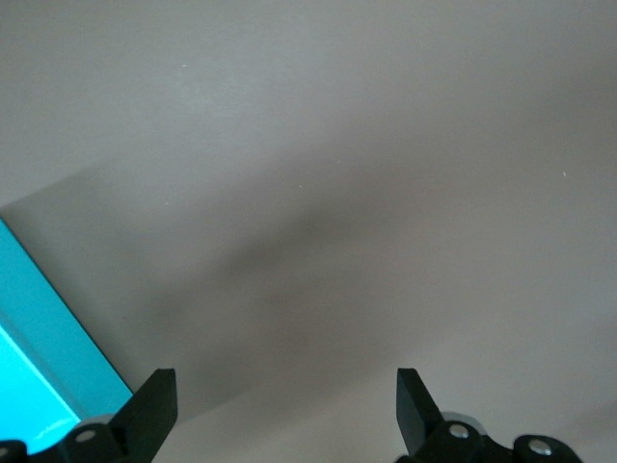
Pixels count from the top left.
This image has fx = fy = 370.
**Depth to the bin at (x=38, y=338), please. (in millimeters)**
~363 mm

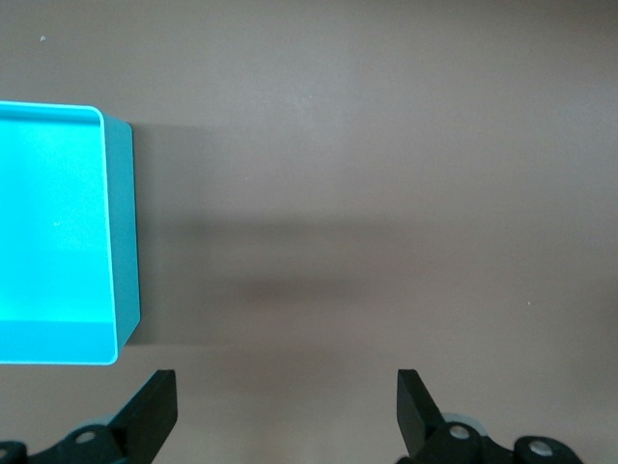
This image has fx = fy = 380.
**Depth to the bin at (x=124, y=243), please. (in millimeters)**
~497 mm

